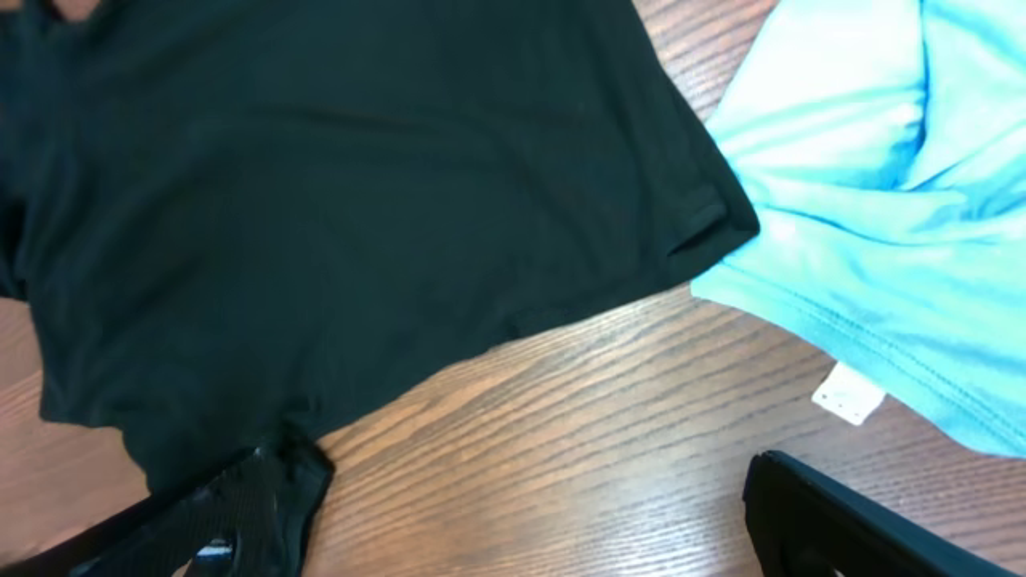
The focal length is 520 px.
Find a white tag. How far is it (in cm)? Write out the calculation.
Position in the image: (845, 395)
Endpoints: (837, 414), (862, 376)
Size in the image = sqrt((862 - 837)^2 + (414 - 376)^2) = 45 px
Actual size: about 2.4 cm
Depth = focal length * actual size / size in the image = 520 * 2.4 / 45 = 27.7 cm
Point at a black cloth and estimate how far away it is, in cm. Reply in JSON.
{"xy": [337, 189], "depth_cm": 37.7}
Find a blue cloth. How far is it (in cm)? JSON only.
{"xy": [868, 125], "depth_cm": 25.6}
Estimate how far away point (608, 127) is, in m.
0.304
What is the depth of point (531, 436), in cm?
34.3
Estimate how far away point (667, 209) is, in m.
0.289
